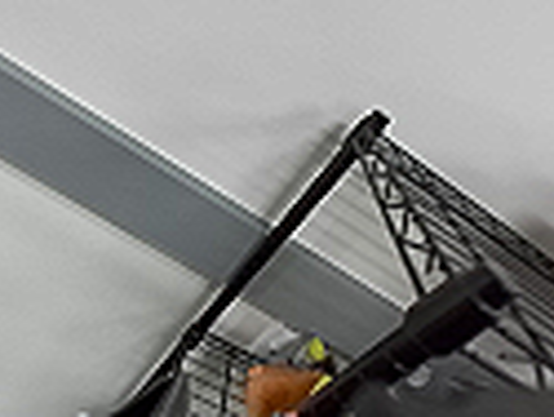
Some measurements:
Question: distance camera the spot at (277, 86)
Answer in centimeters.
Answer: Approximately 51 cm

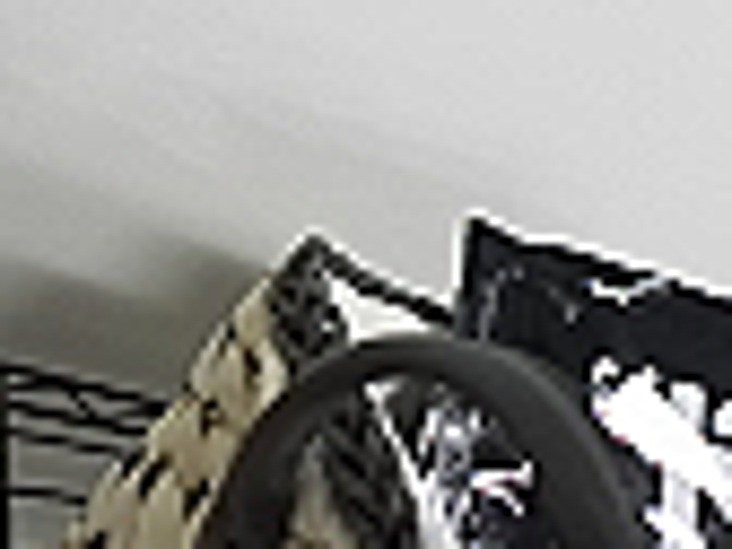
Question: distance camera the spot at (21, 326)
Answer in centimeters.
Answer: Approximately 39 cm

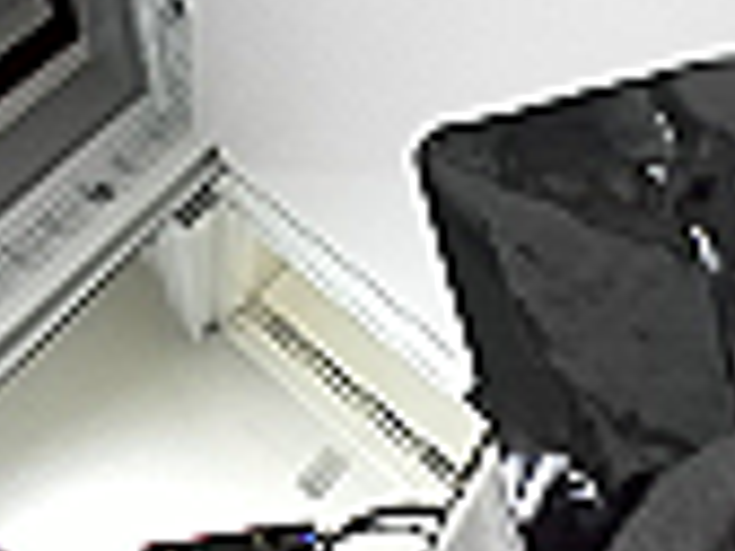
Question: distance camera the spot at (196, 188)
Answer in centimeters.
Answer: Approximately 160 cm

